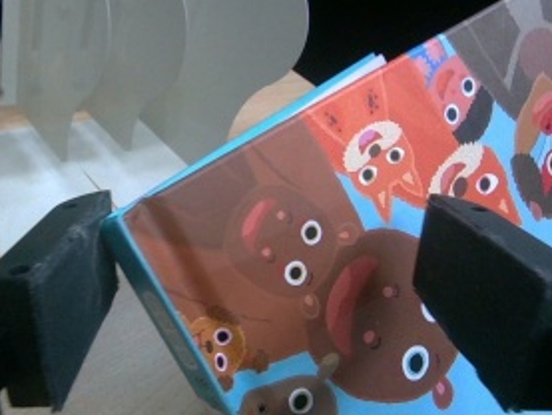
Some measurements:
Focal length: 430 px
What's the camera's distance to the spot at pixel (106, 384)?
roughly 20.3 centimetres
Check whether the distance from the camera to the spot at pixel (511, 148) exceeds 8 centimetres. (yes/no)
yes
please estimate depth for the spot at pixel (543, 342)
roughly 6.9 centimetres
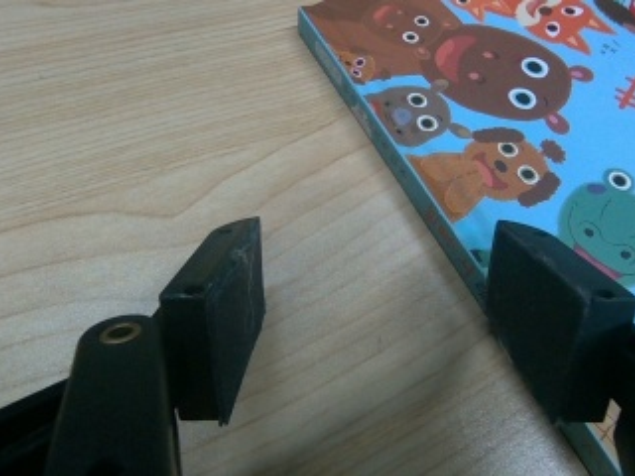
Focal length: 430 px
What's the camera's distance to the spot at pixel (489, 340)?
roughly 10.9 centimetres
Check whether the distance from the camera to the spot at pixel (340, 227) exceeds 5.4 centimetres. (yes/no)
yes
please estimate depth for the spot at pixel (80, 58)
roughly 15.4 centimetres
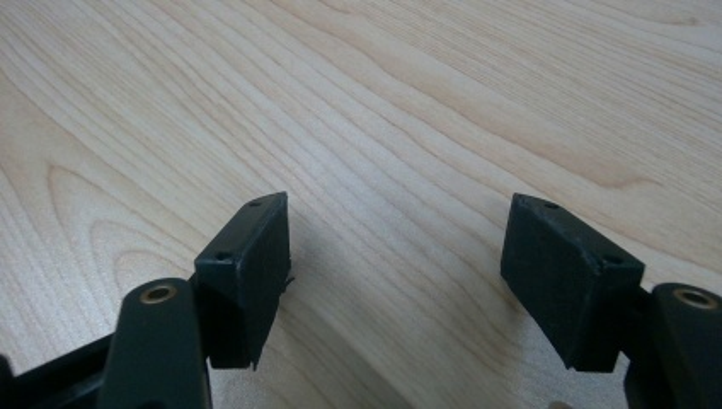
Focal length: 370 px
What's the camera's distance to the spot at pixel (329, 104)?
roughly 14.0 centimetres
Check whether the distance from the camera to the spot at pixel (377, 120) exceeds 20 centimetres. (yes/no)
no
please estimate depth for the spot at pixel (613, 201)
roughly 11.9 centimetres
